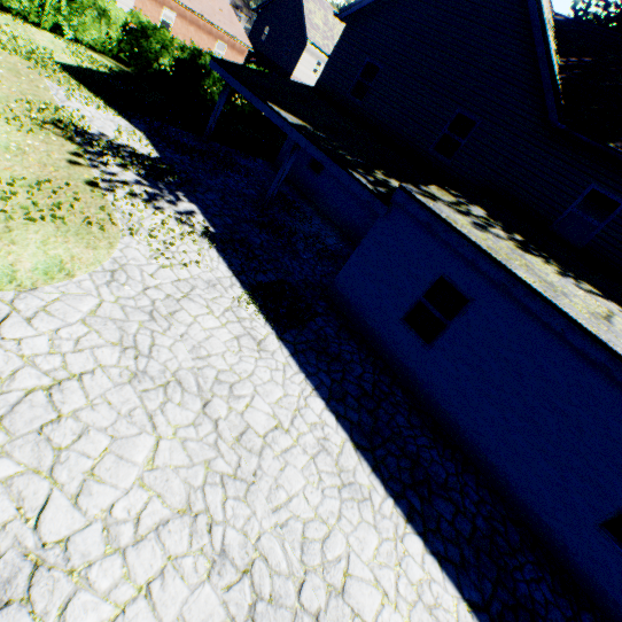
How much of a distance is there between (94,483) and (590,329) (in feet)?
25.0

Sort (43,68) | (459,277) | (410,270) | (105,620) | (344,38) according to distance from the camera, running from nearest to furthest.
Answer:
(105,620) < (459,277) < (410,270) < (43,68) < (344,38)

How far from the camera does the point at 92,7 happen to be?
52.4 feet

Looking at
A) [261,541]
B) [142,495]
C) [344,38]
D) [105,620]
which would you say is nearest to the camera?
[105,620]

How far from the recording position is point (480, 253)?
753 centimetres

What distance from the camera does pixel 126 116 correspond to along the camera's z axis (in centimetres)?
1246

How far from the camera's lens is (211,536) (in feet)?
13.5

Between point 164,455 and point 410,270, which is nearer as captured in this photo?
point 164,455

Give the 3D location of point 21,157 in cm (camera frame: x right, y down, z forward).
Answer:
(-601, -319, 740)

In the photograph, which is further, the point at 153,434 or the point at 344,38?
the point at 344,38

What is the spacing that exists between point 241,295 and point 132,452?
4.15 m

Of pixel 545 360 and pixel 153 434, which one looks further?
pixel 545 360

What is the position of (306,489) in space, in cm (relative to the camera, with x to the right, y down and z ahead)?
(-6, 246, 522)

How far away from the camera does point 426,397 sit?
848cm

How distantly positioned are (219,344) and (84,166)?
584 cm

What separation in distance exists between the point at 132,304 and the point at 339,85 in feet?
47.5

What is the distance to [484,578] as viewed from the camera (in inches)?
226

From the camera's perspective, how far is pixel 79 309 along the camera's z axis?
5397 mm

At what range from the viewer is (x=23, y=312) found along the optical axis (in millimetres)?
4871

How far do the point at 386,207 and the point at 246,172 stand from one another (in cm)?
814

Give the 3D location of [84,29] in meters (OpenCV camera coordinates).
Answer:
(-9.94, -12.37, 15.40)

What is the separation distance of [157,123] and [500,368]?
46.6 ft

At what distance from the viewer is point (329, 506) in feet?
17.1
